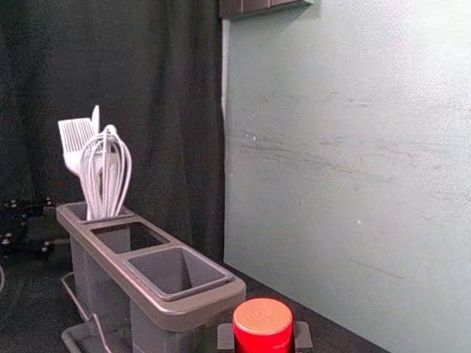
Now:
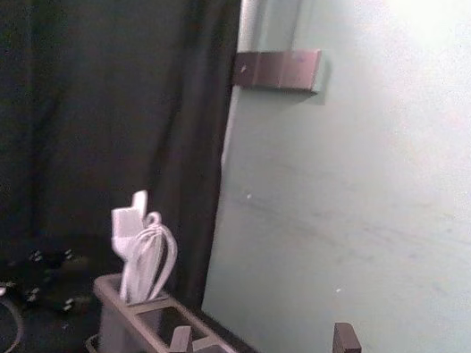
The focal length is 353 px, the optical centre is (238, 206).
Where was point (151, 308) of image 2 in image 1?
[112, 224]
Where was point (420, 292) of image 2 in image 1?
[451, 207]
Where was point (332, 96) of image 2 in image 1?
[328, 3]
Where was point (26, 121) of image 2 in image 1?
[6, 83]
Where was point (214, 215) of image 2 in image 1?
[222, 165]
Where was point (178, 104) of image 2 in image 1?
[165, 48]
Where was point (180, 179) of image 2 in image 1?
[180, 131]
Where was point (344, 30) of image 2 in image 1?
out of view
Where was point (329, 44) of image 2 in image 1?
out of view
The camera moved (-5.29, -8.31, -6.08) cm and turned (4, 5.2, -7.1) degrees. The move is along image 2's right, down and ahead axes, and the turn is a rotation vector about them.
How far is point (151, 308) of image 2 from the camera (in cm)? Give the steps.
In image 1: (112, 224)
Lens distortion: small
Without the rotation = (112, 224) rotated by (-4, -5.2, 7.1) degrees = (71, 231)
Disparity in x = 71 - 151 = -80 px
Pixels from centre = 71 - 238 = -167 px
Depth = (focal length · move right - pixels from centre · move ahead) / disparity = (353 · (-5.29) - (-167) · (-6.08)) / (-80) = (-1867.37 - 1015.36) / (-80) = -2882.73 / (-80) = 36.0 cm
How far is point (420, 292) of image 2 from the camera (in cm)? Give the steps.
In image 1: (451, 207)
Lens distortion: small
Without the rotation = (451, 207) rotated by (-4, -5.2, 7.1) degrees = (407, 254)
Disparity in y = 254 - 292 = -38 px
Pixels from centre = 254 - 206 = 48 px
Depth = (focal length · move down - pixels from centre · move ahead) / disparity = (353 · (-8.31) - 48 · (-6.08)) / (-38) = (-2933.43 - (-291.84)) / (-38) = -2641.59 / (-38) = 69.5 cm
